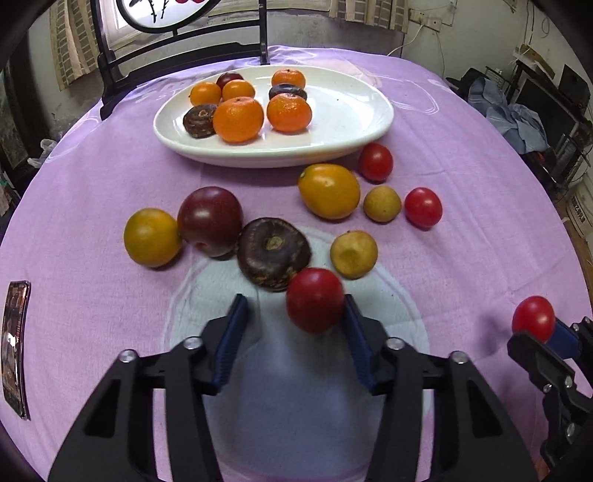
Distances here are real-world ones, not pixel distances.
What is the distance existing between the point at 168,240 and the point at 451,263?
194 mm

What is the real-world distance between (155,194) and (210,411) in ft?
0.559

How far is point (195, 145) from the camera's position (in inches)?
7.44

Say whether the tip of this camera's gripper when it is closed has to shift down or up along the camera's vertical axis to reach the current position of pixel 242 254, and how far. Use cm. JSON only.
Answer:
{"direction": "up", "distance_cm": 2.9}

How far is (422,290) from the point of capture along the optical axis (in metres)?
0.129

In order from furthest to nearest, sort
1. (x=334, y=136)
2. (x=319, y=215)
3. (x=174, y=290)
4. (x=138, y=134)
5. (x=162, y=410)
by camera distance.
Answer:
(x=138, y=134), (x=334, y=136), (x=319, y=215), (x=174, y=290), (x=162, y=410)

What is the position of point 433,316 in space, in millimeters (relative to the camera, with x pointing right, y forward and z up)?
(89, 120, -46)

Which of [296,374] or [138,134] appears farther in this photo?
[138,134]

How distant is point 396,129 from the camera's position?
227mm

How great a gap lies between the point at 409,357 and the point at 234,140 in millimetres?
198

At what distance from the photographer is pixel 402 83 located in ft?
1.010

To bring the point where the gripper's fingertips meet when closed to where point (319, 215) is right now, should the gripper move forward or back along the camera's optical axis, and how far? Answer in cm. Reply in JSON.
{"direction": "forward", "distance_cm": 2.1}

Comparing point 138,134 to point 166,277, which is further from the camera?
point 138,134

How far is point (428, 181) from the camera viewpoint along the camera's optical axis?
18.4 centimetres

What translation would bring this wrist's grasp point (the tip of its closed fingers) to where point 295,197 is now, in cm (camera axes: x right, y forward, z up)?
(0.2, 3.5, 6.9)

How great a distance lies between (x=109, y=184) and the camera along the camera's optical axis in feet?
0.580

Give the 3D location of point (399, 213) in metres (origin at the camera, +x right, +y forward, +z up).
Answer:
(0.082, 0.161, 0.024)

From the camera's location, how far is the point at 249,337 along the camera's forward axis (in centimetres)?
11.6

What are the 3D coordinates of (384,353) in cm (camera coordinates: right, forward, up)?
(3.3, 7.2, -4.0)

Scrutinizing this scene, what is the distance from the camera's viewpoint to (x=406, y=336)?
0.377 feet

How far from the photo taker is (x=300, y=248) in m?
0.126

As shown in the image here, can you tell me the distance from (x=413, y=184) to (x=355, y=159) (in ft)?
0.190

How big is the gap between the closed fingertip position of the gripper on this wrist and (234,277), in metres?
0.038

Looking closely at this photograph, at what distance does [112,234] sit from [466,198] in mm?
326

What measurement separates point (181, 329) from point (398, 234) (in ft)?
0.511

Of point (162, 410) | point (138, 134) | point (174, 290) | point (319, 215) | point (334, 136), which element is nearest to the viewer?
point (162, 410)
